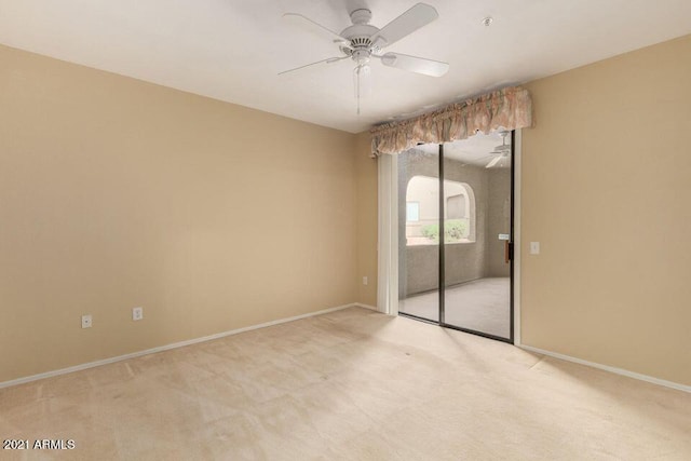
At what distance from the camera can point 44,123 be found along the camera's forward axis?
263 cm

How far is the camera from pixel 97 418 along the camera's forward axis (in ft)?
6.82

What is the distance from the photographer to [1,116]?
247cm

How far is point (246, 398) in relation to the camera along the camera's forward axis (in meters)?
2.32

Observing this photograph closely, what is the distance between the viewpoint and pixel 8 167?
2484mm

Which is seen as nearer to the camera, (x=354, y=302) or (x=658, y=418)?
(x=658, y=418)

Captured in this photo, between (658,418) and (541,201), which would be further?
(541,201)

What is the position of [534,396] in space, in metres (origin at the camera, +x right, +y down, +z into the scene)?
(1.36, 1.19, 2.32)

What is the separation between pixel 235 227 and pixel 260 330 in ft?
4.08

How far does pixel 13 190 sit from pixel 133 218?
2.66 ft

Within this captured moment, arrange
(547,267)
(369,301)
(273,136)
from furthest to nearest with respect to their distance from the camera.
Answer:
(369,301) > (273,136) > (547,267)

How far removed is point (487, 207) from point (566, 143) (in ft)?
3.12

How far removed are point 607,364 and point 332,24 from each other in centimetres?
347

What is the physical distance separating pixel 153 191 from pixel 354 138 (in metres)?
2.89

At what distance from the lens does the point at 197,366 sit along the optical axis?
9.30 feet

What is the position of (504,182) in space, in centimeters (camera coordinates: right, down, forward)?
(168, -50, 343)

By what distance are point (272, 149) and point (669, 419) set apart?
4.17 m

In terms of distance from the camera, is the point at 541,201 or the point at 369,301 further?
the point at 369,301

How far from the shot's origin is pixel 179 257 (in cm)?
331

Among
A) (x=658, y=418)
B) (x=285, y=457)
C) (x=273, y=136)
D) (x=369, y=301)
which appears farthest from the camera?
(x=369, y=301)

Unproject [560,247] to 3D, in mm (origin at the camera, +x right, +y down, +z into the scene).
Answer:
(1985, 159, 2986)

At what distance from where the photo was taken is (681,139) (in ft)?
7.92

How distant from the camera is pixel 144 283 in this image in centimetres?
310
